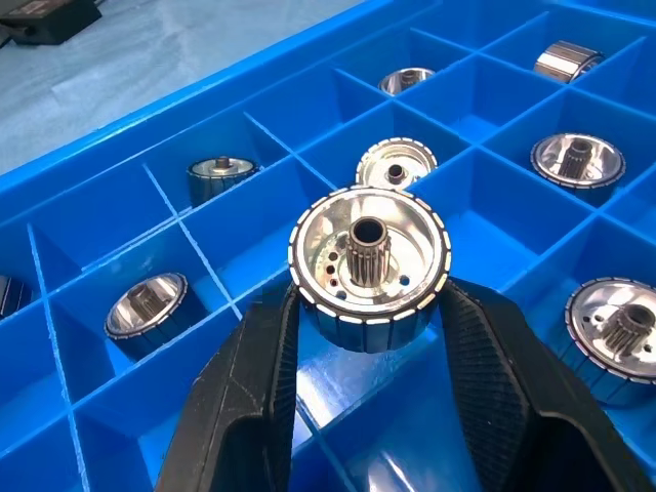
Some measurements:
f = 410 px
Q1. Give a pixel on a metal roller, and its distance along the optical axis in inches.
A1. [368, 270], 3.6 inches

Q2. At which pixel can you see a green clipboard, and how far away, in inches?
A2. This photo doesn't show any green clipboard.

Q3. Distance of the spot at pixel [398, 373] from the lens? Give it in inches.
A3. 4.6 inches

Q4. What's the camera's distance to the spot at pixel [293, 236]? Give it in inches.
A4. 3.9 inches

